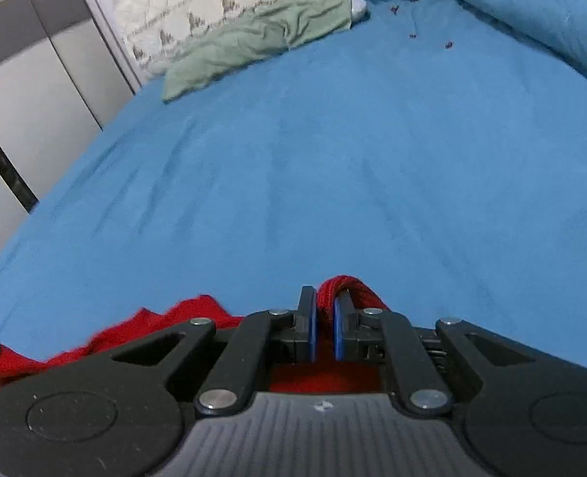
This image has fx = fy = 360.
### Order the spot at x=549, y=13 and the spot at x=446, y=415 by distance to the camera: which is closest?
the spot at x=446, y=415

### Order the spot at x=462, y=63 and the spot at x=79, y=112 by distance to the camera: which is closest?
the spot at x=462, y=63

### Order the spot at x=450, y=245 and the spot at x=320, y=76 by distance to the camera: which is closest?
the spot at x=450, y=245

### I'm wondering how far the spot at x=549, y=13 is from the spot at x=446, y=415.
0.483 m

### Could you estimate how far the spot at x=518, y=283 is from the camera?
0.176 m

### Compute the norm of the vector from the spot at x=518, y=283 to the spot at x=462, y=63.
0.417 m

